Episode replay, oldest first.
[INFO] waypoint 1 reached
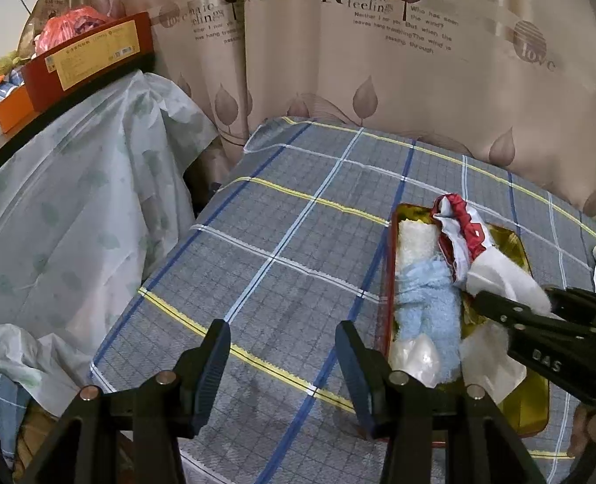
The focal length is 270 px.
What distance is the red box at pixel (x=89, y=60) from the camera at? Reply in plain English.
It's 35.5 centimetres away.

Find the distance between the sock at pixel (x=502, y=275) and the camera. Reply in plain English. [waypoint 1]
15.7 centimetres, roughly.

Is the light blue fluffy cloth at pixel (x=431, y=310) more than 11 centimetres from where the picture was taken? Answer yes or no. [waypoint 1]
yes

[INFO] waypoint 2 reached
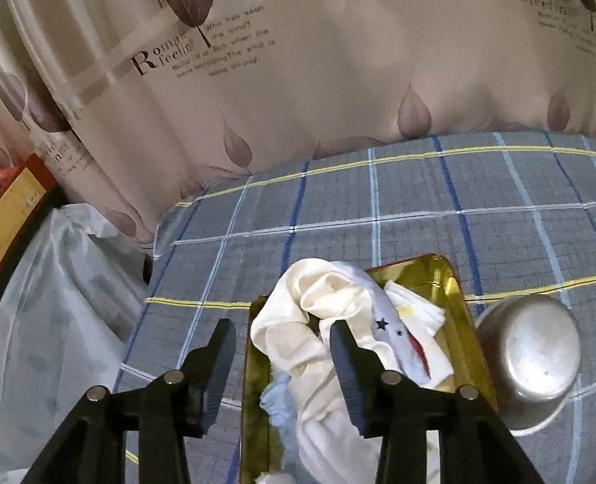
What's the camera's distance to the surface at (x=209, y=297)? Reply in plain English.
Approximately 31.5 centimetres.

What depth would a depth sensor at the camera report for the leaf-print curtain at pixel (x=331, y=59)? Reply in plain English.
It's about 28.4 centimetres away.

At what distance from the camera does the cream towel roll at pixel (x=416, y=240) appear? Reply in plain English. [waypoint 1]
About 25.2 centimetres.

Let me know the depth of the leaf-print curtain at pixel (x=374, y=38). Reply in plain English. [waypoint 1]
I'd estimate 35.0 centimetres.

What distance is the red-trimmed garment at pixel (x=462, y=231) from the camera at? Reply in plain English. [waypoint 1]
22.8 centimetres, roughly.

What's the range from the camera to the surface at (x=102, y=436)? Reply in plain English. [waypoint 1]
About 4.4 centimetres from the camera.

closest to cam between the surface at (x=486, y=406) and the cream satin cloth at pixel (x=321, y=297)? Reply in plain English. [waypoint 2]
The surface at (x=486, y=406), by the look of it.

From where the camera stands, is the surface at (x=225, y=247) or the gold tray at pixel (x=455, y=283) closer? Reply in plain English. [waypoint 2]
The gold tray at pixel (x=455, y=283) is closest.

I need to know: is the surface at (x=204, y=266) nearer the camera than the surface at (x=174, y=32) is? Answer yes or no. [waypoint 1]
yes

